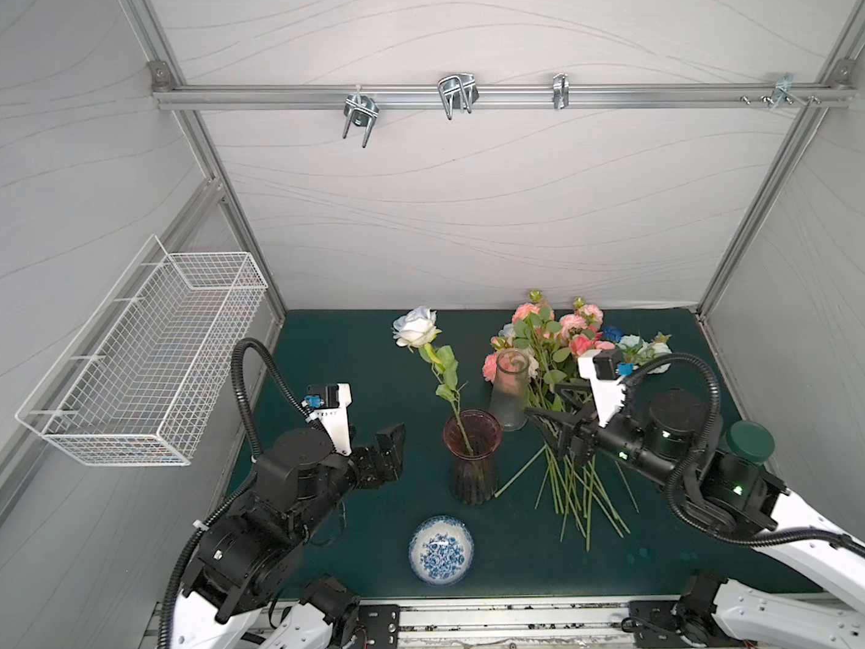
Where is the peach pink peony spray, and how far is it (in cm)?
(496, 343), 107.5 cm
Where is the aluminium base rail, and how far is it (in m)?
(412, 627), 0.764 m
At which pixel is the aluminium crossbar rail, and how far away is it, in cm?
(163, 96), 79.2 cm
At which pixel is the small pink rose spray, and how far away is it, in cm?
(533, 321), 110.8 cm
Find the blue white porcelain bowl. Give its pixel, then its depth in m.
(442, 548), 0.833 m
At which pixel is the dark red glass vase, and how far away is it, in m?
(472, 435), 0.809 m
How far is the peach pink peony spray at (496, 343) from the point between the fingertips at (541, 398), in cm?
44.5
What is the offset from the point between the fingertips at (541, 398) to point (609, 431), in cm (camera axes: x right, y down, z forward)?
7.3, 3.2, -8.3
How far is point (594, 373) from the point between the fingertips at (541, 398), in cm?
11.5
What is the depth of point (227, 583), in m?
0.415
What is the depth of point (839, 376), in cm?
82.3
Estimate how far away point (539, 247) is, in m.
1.123
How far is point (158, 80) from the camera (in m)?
0.788
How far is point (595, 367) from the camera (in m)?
0.544
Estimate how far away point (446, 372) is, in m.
0.724
